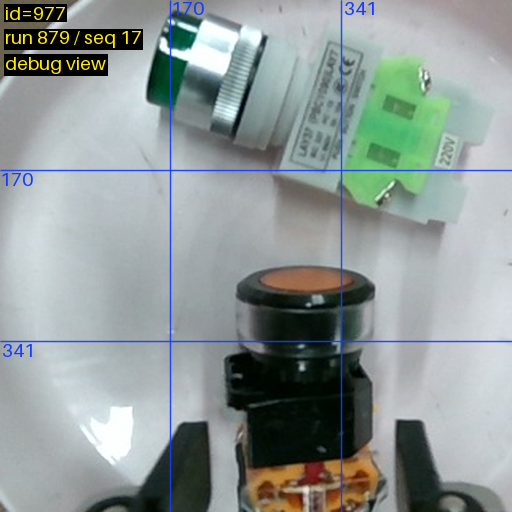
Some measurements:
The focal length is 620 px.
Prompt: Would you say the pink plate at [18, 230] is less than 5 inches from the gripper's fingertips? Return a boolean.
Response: true

